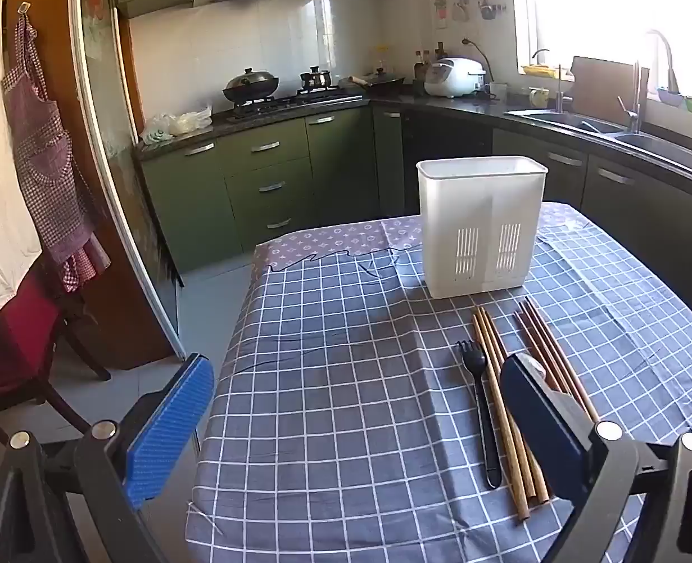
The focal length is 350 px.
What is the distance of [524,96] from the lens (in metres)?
1.368

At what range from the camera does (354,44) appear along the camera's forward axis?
2.006 meters

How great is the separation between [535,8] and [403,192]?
4.239 ft

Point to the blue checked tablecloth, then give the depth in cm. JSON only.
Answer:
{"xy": [348, 400], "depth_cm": 31.5}

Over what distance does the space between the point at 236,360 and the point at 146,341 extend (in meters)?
1.174

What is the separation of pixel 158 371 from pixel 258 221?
0.957 meters

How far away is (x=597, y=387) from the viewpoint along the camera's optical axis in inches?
10.51

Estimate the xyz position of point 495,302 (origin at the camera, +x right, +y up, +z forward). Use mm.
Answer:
(183, -28, 397)

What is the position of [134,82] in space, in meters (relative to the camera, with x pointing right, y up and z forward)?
(-1.270, 1.148, 1.510)

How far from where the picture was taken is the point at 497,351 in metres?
0.331

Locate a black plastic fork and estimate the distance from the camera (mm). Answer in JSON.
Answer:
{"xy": [485, 420], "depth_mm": 273}

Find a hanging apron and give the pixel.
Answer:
[47,157]

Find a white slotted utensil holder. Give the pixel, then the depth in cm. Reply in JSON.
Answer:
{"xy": [480, 225], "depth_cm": 35.5}

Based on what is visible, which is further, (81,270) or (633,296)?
(81,270)

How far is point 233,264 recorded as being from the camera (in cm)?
191.0

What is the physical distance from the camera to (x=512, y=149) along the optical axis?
1033 mm

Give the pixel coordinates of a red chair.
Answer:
[27, 338]

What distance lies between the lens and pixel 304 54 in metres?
1.917

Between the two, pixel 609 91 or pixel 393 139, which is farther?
pixel 393 139

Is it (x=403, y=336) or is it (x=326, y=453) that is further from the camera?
(x=403, y=336)

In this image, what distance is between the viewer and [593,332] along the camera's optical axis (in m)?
0.325

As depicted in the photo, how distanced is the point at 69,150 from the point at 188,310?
3.412ft
